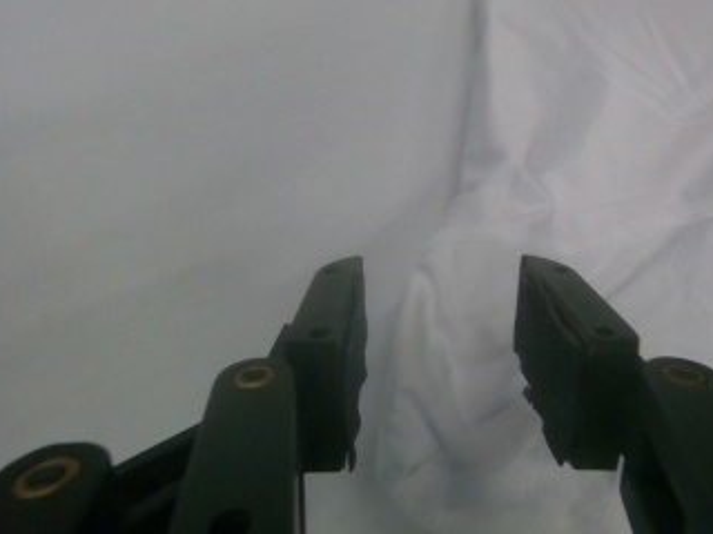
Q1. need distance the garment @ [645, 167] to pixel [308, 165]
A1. 12.4 centimeters.

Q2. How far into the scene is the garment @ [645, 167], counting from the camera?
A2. 17.2 centimeters.

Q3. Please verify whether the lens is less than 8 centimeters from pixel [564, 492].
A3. Nope.

